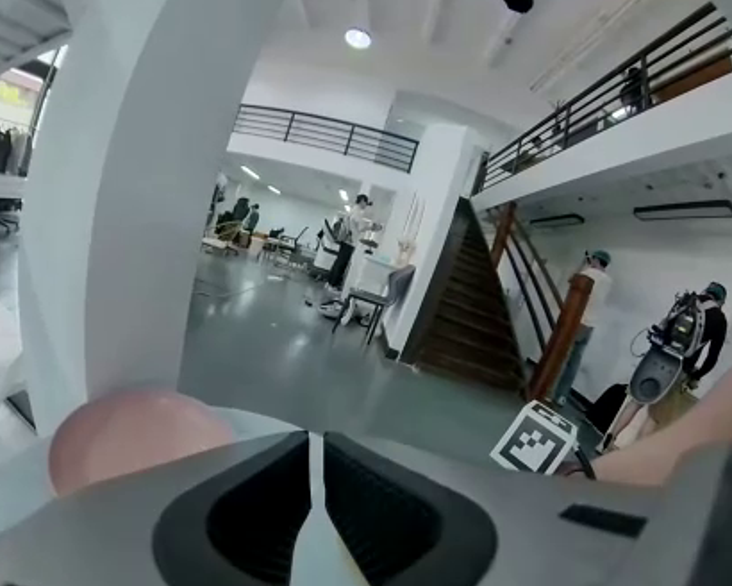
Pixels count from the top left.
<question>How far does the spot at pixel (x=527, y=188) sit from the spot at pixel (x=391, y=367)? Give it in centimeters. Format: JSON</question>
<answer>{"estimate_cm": 327}</answer>
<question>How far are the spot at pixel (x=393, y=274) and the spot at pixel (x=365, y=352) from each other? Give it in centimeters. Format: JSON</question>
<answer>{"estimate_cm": 83}</answer>
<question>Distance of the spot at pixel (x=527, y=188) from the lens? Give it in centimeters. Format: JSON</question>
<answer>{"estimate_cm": 360}</answer>
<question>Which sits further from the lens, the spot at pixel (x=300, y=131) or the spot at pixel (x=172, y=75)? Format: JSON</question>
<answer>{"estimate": "spot at pixel (x=300, y=131)"}</answer>
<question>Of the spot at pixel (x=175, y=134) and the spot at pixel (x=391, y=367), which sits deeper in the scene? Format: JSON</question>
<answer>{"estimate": "spot at pixel (x=391, y=367)"}</answer>
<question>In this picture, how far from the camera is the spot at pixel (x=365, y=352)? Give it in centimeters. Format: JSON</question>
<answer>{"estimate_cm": 240}</answer>
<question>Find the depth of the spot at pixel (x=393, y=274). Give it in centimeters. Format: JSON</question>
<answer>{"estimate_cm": 269}</answer>
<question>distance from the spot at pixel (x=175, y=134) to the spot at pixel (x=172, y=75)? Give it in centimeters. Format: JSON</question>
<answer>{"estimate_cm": 9}</answer>
